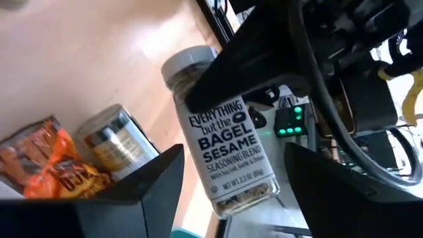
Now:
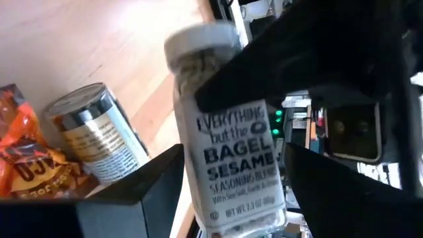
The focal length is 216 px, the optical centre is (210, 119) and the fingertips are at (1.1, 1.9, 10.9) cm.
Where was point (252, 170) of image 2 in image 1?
[239, 150]
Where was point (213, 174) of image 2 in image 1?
[208, 157]
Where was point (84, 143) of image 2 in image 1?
[110, 155]
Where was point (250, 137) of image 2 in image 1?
[233, 125]
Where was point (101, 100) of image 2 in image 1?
[119, 117]
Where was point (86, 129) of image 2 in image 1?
[110, 143]
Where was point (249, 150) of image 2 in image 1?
[234, 135]
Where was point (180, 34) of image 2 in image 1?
[171, 59]
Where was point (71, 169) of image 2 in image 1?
[102, 179]
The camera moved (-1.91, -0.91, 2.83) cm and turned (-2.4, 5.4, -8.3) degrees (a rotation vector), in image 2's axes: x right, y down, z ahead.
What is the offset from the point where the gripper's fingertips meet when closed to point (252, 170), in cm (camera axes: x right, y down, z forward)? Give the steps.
Same point in image 1: (239, 150)
Lens distortion: small
Without the rotation = (239, 150) rotated by (2.4, -5.4, 8.3) degrees = (214, 143)
Disparity in x = 214 − 252 = -38 px
Pixels from centre = 214 − 210 = 4 px
Depth = (focal length × move right − pixels from centre × move ahead) ÷ disparity = (216 × (-1.91) − 4 × 2.83) ÷ (-38) = (-412.56 − 11.32) ÷ (-38) = -423.88 ÷ (-38) = 11.2 cm
Right of the camera = (x − centre x) × depth ÷ focal length = (252 − 210) × 11.2 ÷ 216 = 2.2 cm
Down from the camera = (y − centre y) × depth ÷ focal length = (170 − 119) × 11.2 ÷ 216 = 2.6 cm
Offset = (right, down, depth) − fingertips = (2.2, 2.6, 11.2) − (1.1, 1.9, 10.9) = (1.1, 0.7, 0.3) cm
Is that point where the fingertips would close? yes
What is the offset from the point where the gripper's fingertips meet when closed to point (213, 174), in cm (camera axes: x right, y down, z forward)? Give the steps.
Same point in image 1: (208, 157)
Lens distortion: small
Without the rotation = (208, 157) rotated by (2.4, -5.4, 8.3) degrees = (183, 146)
Disparity in x = 183 − 213 = -30 px
Pixels from centre = 183 − 210 = -27 px
Depth = (focal length × move right − pixels from centre × move ahead) ÷ disparity = (216 × (-1.91) − (-27) × 2.83) ÷ (-30) = (-412.56 − (-76.41)) ÷ (-30) = -336.15 ÷ (-30) = 11.2 cm
Right of the camera = (x − centre x) × depth ÷ focal length = (213 − 210) × 11.2 ÷ 216 = 0.2 cm
Down from the camera = (y − centre y) × depth ÷ focal length = (174 − 119) × 11.2 ÷ 216 = 2.9 cm
Offset = (right, down, depth) − fingertips = (0.2, 2.9, 11.2) − (1.1, 1.9, 10.9) = (-0.9, 1.0, 0.3) cm
Is that point where the fingertips would close? maybe
